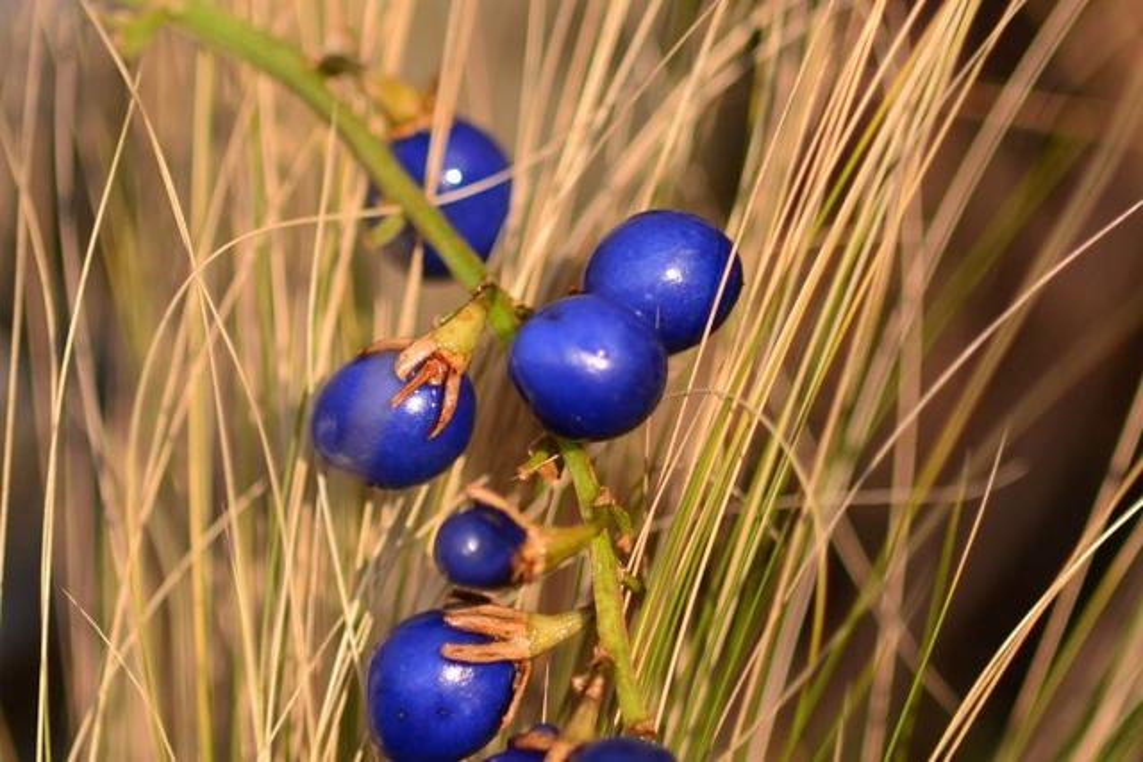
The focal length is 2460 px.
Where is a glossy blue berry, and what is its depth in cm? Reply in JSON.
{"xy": [386, 425], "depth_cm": 17.6}
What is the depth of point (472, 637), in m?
0.170
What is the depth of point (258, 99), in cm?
23.0
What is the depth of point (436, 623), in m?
0.170
